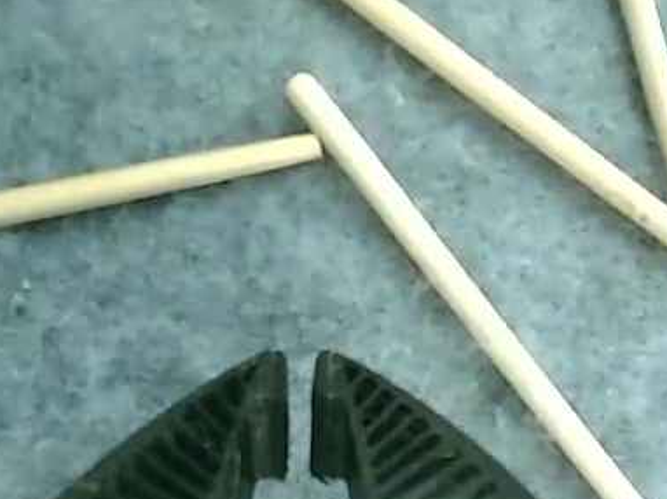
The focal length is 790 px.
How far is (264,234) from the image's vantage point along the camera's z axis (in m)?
0.133

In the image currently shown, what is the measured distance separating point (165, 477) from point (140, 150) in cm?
5.6

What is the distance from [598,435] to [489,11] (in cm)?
7.8

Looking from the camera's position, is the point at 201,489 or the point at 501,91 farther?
the point at 501,91

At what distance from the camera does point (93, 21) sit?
5.04 inches

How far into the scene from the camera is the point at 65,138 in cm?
12.8

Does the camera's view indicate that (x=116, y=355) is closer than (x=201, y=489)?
No

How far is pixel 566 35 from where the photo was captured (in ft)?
0.460

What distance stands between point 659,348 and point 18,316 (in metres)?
0.111

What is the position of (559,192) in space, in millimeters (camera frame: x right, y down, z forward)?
(40, -10, 140)

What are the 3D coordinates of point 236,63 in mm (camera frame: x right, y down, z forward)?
(-16, -31, 132)

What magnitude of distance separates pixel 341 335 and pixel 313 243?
0.054ft

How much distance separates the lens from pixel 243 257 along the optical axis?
0.132m

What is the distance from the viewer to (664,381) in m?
0.143

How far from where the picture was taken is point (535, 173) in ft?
0.457

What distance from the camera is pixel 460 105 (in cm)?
13.7

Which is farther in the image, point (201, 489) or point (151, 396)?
point (151, 396)

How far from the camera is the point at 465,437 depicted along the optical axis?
0.101 metres

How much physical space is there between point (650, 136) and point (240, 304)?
8.0 cm

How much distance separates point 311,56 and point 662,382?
8.6 centimetres

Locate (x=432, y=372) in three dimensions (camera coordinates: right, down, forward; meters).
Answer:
(0.017, 0.021, 0.137)
